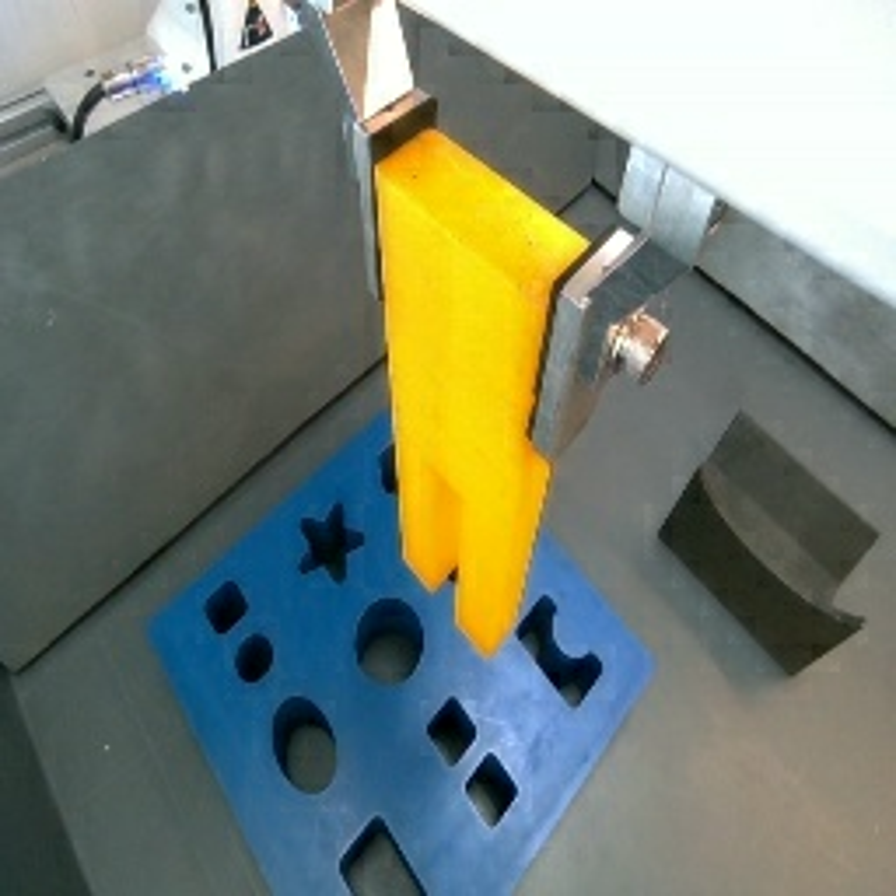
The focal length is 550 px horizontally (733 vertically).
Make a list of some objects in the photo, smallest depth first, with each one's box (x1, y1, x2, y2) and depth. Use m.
blue shape sorting board: [150, 416, 651, 896]; 0.315 m
black curved block: [658, 413, 878, 676]; 0.436 m

